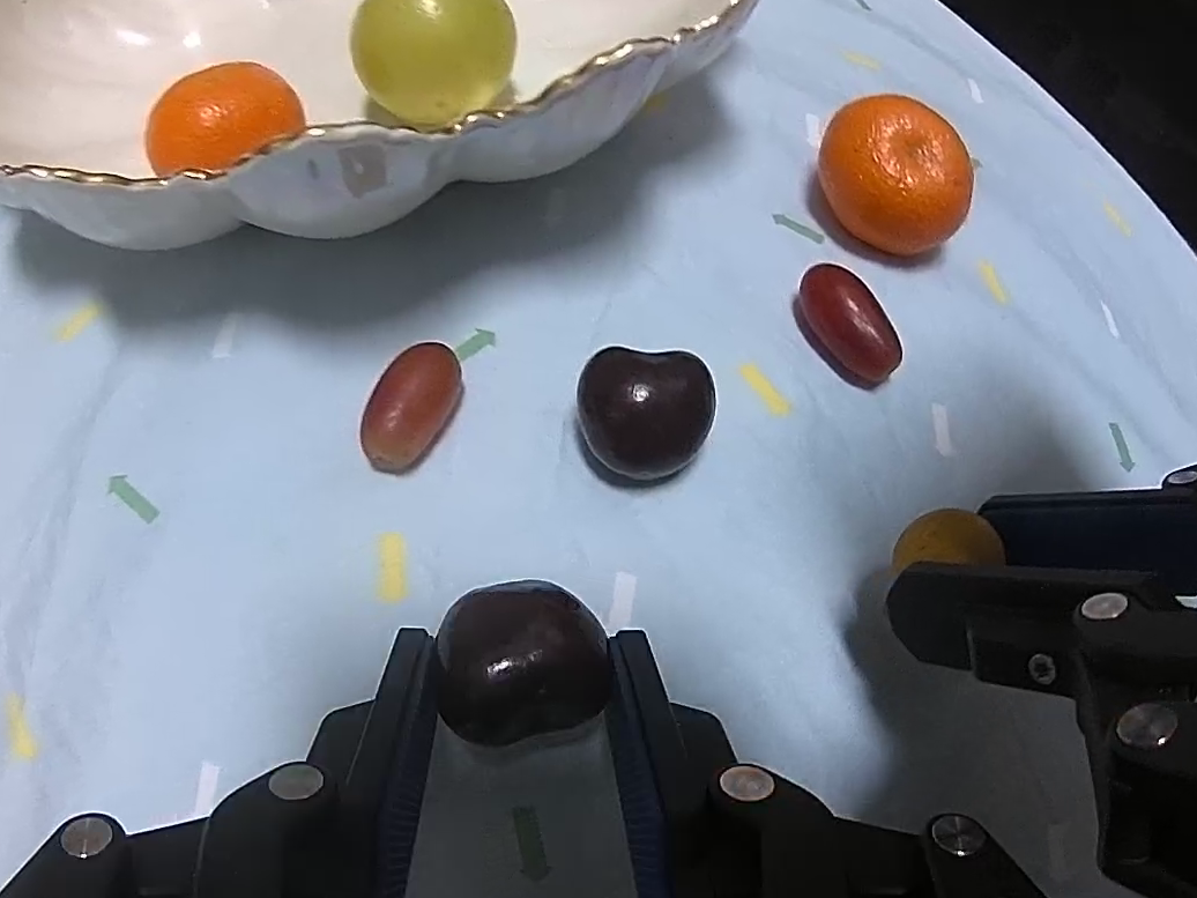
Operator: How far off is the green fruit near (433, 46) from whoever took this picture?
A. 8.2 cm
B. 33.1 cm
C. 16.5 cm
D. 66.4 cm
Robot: C
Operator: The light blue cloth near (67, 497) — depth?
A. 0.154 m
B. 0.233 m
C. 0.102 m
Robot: A
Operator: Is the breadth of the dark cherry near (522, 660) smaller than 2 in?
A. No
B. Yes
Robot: B
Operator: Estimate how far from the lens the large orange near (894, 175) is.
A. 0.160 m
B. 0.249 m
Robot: A
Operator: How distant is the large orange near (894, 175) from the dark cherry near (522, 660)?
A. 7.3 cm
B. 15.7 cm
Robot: B
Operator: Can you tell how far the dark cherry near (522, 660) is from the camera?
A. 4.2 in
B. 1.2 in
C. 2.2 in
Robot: A
